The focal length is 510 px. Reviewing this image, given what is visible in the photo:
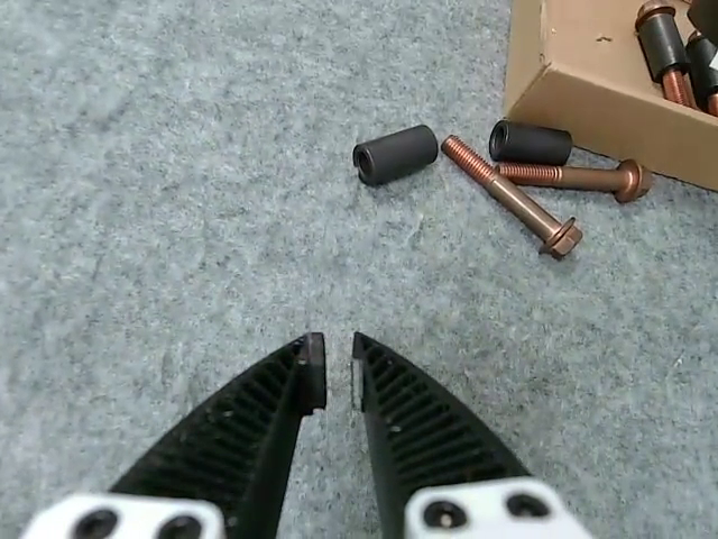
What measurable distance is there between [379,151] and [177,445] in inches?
6.25

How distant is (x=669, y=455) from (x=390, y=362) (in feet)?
0.490

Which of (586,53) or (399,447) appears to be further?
(586,53)

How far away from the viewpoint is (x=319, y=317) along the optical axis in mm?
206

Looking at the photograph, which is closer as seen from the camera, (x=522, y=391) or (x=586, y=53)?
(x=522, y=391)

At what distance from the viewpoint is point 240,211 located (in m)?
0.220

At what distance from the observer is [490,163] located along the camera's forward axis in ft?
0.806

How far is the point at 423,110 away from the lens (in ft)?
0.837

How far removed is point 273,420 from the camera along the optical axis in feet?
0.333

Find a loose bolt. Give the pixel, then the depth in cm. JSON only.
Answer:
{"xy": [511, 197], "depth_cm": 22.6}

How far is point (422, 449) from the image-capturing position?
0.092 m

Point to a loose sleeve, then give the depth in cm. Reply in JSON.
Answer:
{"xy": [395, 154], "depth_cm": 22.4}

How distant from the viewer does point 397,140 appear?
0.735 feet

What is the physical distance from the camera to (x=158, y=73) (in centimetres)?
24.5

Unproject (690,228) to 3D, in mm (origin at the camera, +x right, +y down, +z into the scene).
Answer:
(167, -16, 246)

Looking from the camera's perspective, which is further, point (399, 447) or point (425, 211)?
point (425, 211)

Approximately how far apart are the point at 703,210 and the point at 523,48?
0.120 metres

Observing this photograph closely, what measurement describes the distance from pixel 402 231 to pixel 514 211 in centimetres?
5.1

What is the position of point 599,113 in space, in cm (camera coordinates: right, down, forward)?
(12.0, -6.9, 23.9)
